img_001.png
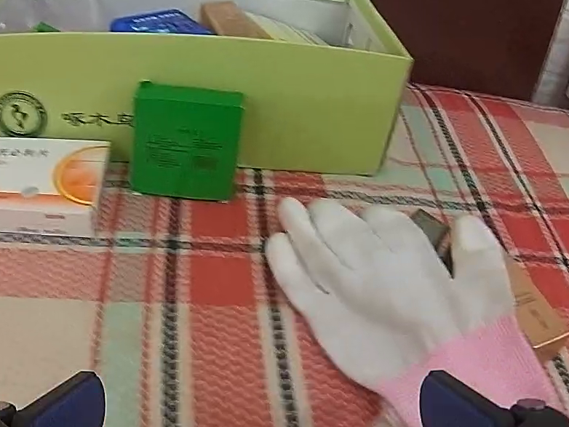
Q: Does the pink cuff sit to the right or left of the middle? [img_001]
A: Right
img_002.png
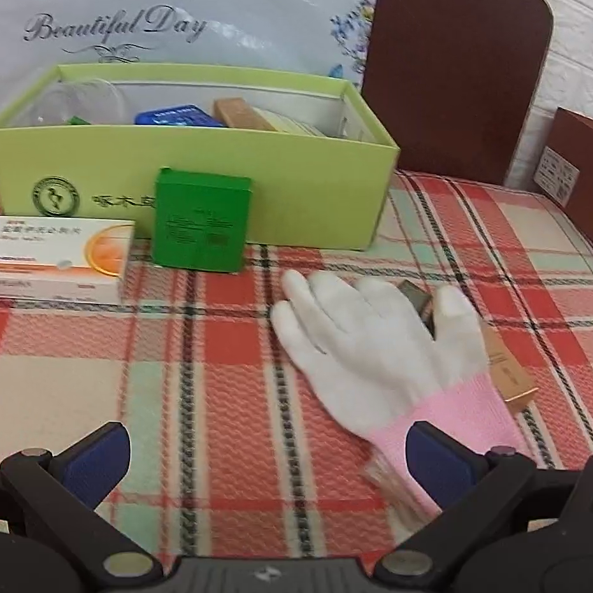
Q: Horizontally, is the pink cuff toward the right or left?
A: Right
